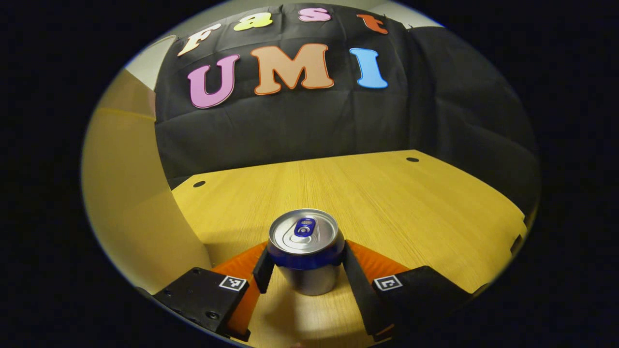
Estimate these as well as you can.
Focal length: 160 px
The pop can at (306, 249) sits 9.9 cm from the camera.
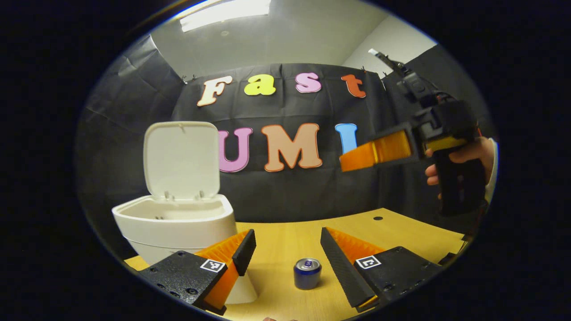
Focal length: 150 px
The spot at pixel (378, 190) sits 72.7 cm from the camera.
